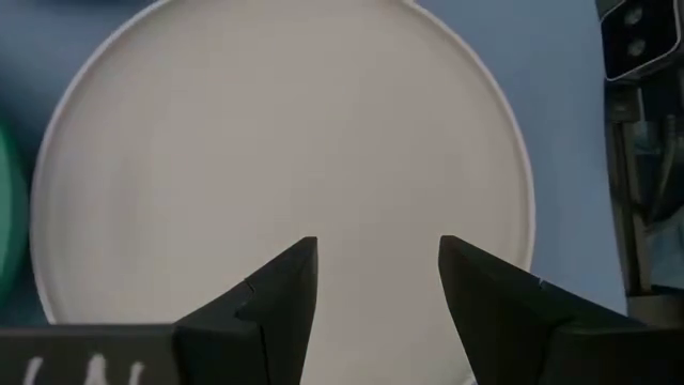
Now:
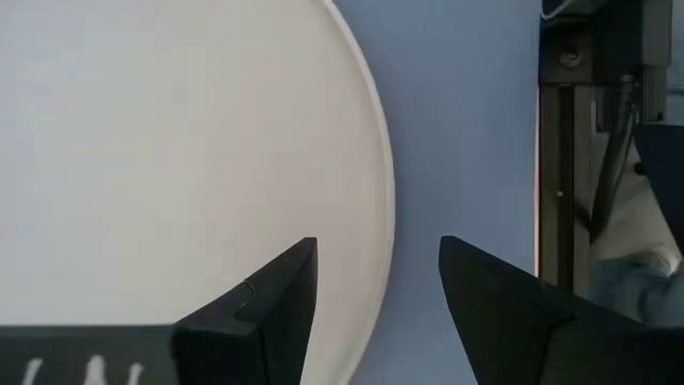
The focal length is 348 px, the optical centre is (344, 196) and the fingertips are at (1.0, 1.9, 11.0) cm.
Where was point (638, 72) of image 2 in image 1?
[678, 113]
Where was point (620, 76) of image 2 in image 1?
[666, 115]
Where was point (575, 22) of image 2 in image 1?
[627, 84]
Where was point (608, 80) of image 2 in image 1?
[653, 118]
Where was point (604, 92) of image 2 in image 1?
[653, 125]
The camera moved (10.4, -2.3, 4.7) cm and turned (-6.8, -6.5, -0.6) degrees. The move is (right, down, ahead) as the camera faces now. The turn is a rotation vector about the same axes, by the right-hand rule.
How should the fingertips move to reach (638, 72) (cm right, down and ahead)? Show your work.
In image 1: (678, 113)
Lens distortion: small
Without the rotation = (678, 113) rotated by (6.8, 6.5, 0.6) degrees = (781, 58)
Shift in x = 781 − 638 = 143 px
Pixels from centre = 781 − 344 = 437 px
Depth = (focal length × move right − pixels from centre × move ahead) ÷ shift = (348 × 10.4 − 437 × 4.7) ÷ 143 = (3619.2 − 2053.9) ÷ 143 = 1565.3 ÷ 143 = 10.9 cm
Right of the camera = (x − centre x) × depth ÷ focal length = (638 − 344) × 10.9 ÷ 348 = 9.2 cm
Down from the camera = (y − centre y) × depth ÷ focal length = (72 − 196) × 10.9 ÷ 348 = -3.9 cm
From the fingertips = (right, down, depth) − fingertips = (9.2, -3.9, 10.9) − (1.0, 1.9, 11.0) = (8.2, -5.8, -0.1) cm
Between the fingers? no
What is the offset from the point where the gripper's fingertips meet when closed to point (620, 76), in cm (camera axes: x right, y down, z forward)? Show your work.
In image 1: (666, 115)
Lens distortion: small
Without the rotation = (666, 115) rotated by (6.8, 6.5, 0.6) degrees = (765, 61)
Shift in x = 765 − 620 = 145 px
Pixels from centre = 765 − 344 = 421 px
Depth = (focal length × move right − pixels from centre × move ahead) ÷ shift = (348 × 10.4 − 421 × 4.7) ÷ 145 = (3619.2 − 1978.7) ÷ 145 = 1640.5 ÷ 145 = 11.3 cm
Right of the camera ≈ 9.1 cm
Down from the camera ≈ -4.0 cm
From the fingertips = (right, down, depth) − fingertips = (9.1, -4.0, 11.3) − (1.0, 1.9, 11.0) = (8.1, -5.9, 0.3) cm
Between the fingers? no
